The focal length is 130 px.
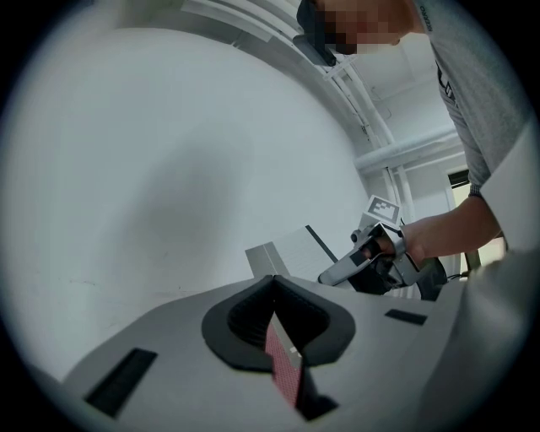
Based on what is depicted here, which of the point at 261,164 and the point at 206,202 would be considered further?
the point at 261,164

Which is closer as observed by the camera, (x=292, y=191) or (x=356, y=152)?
(x=292, y=191)

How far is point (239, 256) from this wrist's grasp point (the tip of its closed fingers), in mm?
259

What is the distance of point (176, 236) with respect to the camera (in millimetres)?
255

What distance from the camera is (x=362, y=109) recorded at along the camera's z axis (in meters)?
1.15

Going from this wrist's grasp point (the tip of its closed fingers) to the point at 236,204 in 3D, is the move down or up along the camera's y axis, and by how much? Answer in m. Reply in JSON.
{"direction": "up", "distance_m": 0.080}

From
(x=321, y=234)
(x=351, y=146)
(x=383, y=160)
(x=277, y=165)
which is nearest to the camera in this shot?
(x=277, y=165)

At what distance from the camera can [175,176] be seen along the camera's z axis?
27.1 cm

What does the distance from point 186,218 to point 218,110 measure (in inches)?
16.14

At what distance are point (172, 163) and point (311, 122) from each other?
3.103 feet

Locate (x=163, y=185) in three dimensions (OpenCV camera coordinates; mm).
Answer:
(-258, -69, 251)

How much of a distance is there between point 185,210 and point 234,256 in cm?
17.6

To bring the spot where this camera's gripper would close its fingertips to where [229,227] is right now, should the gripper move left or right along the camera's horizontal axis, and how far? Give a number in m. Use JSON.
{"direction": "left", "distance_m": 0.119}

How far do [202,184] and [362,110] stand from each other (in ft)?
6.71

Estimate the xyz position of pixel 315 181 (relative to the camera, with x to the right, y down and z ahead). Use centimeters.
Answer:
(23.8, -16.9, 64.7)

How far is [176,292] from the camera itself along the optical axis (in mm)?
225

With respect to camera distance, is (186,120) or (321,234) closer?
(186,120)

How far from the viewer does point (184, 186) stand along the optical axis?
283 mm

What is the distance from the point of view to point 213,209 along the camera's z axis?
322 mm

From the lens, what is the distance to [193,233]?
11.03 inches

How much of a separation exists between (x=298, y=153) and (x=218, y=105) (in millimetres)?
425

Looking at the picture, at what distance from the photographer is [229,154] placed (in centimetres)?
37.8

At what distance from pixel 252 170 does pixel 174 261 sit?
1.163 feet

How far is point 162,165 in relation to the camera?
0.829ft

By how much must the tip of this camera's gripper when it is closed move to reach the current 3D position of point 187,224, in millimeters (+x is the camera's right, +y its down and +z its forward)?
(-207, -28, 166)

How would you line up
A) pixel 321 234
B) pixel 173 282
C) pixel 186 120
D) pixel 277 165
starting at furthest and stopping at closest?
pixel 321 234, pixel 277 165, pixel 186 120, pixel 173 282

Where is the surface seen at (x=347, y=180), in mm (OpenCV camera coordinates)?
(644, -274, 960)
